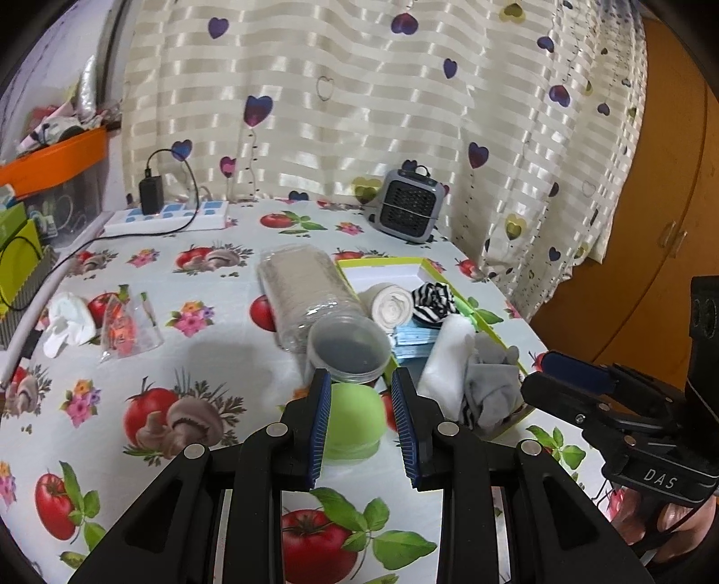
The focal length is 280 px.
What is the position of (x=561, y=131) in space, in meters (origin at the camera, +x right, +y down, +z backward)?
(0.545, -0.466, -0.481)

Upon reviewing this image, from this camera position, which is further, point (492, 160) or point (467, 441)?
point (492, 160)

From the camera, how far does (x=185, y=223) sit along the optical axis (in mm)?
402

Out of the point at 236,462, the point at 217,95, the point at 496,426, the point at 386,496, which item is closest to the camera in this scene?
the point at 236,462

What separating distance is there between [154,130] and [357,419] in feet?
2.04

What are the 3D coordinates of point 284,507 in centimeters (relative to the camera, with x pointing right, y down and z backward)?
(-5.6, 15.3, -16.2)

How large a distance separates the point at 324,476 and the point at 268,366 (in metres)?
0.12

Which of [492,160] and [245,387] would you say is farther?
[492,160]

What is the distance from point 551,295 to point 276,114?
40.48 inches

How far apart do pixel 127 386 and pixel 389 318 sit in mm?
278

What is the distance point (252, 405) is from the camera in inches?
8.77

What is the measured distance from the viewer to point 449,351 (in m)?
0.25

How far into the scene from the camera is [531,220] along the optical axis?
0.67m

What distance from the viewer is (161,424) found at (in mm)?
179

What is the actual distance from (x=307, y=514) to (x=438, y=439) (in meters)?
0.16

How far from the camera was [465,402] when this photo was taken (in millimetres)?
237

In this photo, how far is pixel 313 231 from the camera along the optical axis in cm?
49.4

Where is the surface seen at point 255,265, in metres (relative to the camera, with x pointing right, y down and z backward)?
(-0.147, -0.057, -0.375)

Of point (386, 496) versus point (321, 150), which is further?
point (321, 150)

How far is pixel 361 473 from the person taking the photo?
19.8 cm

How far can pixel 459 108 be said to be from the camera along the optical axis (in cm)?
49.8

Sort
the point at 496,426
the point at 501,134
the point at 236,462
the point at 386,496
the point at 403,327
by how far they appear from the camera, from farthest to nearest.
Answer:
the point at 501,134 → the point at 403,327 → the point at 496,426 → the point at 386,496 → the point at 236,462

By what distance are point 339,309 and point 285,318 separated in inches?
2.05
